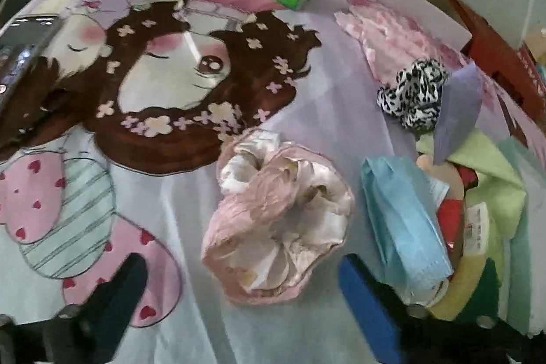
Question: How far back from the lens is the pink satin scrunchie at <277, 220>?
Answer: 11.5 centimetres.

Question: How far back from the lens is the black-and-white scrunchie at <412, 93>?
Answer: 16.2 centimetres.

Question: How far back from the lens is the cartoon bedsheet at <154, 321>?
Answer: 11.8 centimetres.

Question: How far back from the lens is the purple packet at <456, 106>?
Answer: 13.6 centimetres.

Question: How far back from the lens is the blue face mask at <404, 220>?
Answer: 12.2 centimetres.

Question: Next, the distance between the cartoon bedsheet at <154, 321> and the black-and-white scrunchie at <412, 93>.
Answer: 22.3 centimetres.

